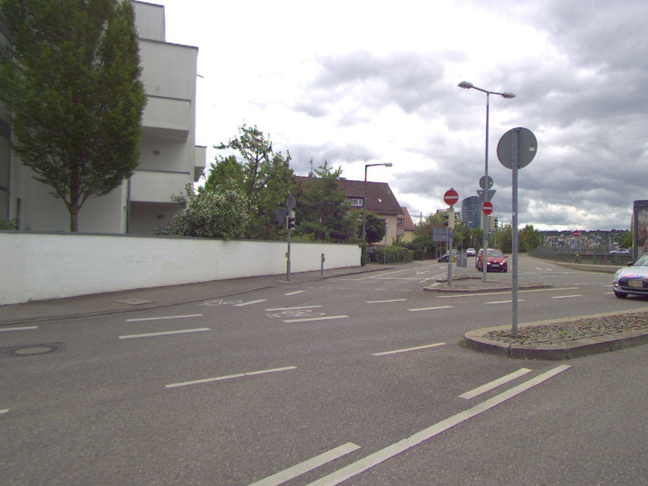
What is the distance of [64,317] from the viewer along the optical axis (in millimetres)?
9360

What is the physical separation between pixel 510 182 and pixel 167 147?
57.9ft

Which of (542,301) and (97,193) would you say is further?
(97,193)

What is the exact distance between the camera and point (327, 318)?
9166 millimetres

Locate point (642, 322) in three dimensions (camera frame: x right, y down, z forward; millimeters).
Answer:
(5416, 1296, 7692)

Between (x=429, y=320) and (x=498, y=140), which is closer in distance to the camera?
(x=498, y=140)

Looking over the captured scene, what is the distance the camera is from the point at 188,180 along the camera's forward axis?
18054 mm

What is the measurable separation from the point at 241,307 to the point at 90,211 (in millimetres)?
8411

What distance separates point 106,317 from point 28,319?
136 centimetres

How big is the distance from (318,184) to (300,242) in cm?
1103

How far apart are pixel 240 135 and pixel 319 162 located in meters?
15.4

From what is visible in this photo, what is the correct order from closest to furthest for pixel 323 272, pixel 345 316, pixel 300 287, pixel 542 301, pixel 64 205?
pixel 345 316 < pixel 542 301 < pixel 64 205 < pixel 300 287 < pixel 323 272

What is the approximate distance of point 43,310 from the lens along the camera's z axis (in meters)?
9.83

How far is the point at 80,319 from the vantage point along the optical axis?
9.08 meters

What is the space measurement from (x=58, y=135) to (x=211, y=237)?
6.02 m

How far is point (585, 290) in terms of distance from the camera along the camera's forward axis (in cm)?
1490

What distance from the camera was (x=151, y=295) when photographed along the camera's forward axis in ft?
40.8

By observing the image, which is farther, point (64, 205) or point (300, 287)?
point (300, 287)

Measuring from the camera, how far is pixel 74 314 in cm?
978

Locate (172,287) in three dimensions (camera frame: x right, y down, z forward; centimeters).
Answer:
(-461, 129, 1436)

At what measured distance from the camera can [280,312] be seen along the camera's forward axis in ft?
32.5

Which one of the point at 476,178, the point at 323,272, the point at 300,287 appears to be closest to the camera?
the point at 300,287

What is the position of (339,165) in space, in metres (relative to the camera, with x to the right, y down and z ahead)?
(1.20, -5.59, 34.95)
